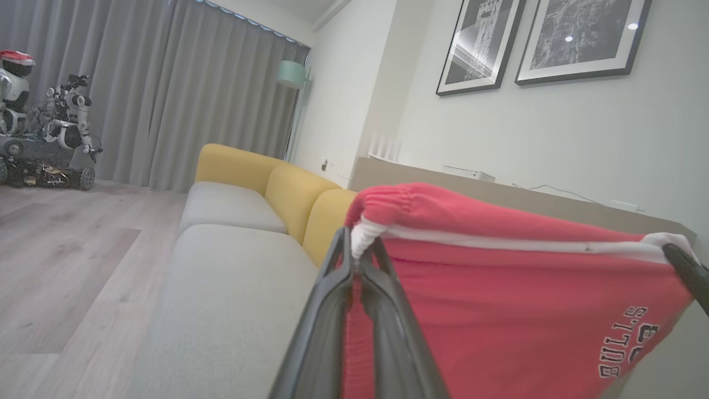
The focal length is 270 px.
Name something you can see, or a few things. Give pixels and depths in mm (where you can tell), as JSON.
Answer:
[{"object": "grey sofa", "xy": [221, 288], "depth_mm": 795}, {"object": "red shorts", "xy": [498, 310]}]

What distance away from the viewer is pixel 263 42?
125.06 inches

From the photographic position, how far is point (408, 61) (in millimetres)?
1838

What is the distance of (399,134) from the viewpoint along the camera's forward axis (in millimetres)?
1918

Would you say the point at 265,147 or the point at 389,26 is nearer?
the point at 389,26

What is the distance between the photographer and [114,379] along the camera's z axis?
0.784 meters

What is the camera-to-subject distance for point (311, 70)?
10.396ft

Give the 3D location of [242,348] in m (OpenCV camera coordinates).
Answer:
(-0.245, 0.301, 0.587)

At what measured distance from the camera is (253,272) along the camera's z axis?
94.5cm

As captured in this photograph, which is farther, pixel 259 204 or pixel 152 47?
pixel 152 47

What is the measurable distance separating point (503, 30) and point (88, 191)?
10.874ft

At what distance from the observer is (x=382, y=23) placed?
1832mm

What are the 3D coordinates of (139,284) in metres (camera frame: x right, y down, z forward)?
(-1.044, 0.354, 1.284)

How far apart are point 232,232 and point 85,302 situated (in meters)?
0.634

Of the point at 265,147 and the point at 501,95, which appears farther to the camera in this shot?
the point at 265,147

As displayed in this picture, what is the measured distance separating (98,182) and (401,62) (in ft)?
10.170

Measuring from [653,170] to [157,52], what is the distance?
387.1 cm

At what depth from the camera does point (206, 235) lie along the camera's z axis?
3.872 feet
